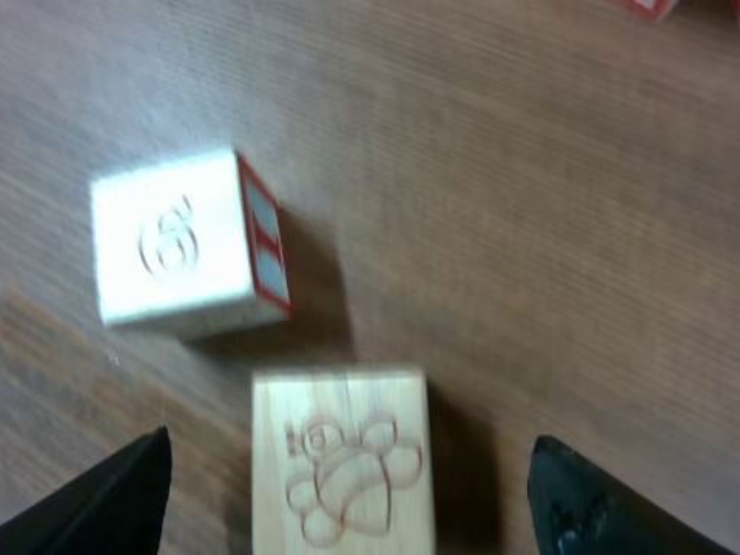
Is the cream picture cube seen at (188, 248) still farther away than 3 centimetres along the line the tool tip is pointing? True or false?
false
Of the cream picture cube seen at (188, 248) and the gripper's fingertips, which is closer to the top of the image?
The cream picture cube seen at (188, 248) is closer to the top edge than the gripper's fingertips.
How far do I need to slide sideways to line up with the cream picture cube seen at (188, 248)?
Around 1.2 inches left.
